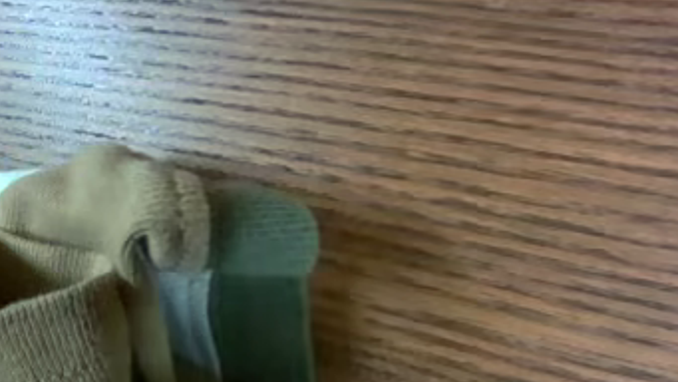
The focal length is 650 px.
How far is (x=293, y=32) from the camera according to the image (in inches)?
4.49

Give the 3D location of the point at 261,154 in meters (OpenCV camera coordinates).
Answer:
(-0.014, -0.007, 0.115)

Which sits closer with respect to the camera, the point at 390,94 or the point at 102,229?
the point at 102,229

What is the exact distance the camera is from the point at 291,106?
114mm

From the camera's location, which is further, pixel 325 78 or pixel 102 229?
pixel 325 78

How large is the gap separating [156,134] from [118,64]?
0.051 ft

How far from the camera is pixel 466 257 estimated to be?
10.9 cm

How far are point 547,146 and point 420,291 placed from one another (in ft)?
0.097

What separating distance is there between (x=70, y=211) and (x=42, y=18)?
0.053m

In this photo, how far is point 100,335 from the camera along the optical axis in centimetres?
7.9

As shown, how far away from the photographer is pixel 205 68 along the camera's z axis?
11.7cm

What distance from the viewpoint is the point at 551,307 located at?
0.350 feet

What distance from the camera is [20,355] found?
76 millimetres

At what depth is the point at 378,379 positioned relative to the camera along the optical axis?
11.2 cm

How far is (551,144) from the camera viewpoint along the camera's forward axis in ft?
0.350

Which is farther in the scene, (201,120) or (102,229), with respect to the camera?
(201,120)

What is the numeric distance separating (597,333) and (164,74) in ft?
0.278

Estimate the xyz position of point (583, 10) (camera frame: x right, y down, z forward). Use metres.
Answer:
(0.035, -0.026, 0.106)

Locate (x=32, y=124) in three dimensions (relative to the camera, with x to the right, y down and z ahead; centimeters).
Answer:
(-6.2, -1.4, 12.4)

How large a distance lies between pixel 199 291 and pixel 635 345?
0.217 feet

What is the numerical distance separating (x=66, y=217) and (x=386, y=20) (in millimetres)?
61
